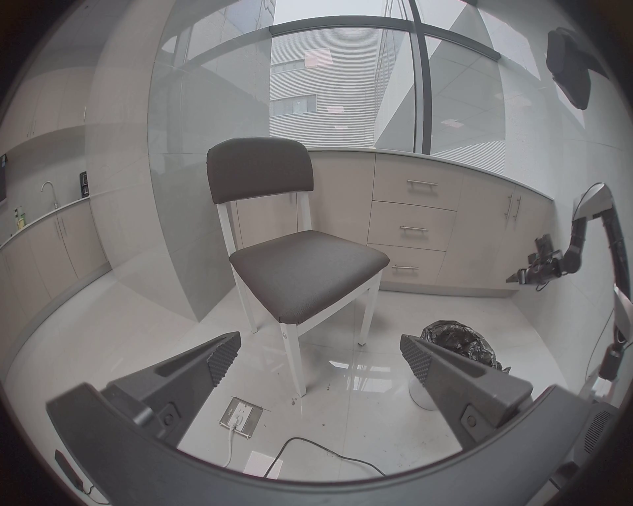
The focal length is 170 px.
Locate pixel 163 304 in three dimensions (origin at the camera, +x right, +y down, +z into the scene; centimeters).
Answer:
(-92.2, 31.0, 78.7)

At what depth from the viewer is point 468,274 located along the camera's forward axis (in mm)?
812

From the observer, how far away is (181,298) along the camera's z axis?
68.5 cm

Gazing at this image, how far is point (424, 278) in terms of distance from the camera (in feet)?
2.927

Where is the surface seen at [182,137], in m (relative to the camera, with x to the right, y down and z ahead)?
(-0.582, -0.499, 0.524)

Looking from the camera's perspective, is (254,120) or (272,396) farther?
(254,120)

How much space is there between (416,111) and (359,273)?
1.350 m

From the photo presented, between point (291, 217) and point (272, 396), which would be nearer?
point (272, 396)

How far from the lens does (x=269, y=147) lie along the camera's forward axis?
0.507 meters

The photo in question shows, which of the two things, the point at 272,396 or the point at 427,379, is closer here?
the point at 427,379

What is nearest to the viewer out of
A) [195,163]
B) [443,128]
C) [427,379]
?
[427,379]

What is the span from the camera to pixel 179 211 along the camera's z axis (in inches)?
23.67

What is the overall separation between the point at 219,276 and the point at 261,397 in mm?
687

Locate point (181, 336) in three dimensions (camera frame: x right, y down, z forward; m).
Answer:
(-0.667, 0.415, 0.653)

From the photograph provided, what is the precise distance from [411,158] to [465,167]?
28.4cm

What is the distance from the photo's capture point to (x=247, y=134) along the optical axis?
973 mm

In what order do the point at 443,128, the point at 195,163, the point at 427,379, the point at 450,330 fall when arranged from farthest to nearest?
the point at 443,128, the point at 195,163, the point at 450,330, the point at 427,379

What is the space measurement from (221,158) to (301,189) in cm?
31.9

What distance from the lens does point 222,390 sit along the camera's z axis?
0.471m

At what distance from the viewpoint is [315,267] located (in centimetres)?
42.3

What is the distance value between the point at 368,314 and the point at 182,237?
2.769 ft

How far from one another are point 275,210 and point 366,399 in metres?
0.946

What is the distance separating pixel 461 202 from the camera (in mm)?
669
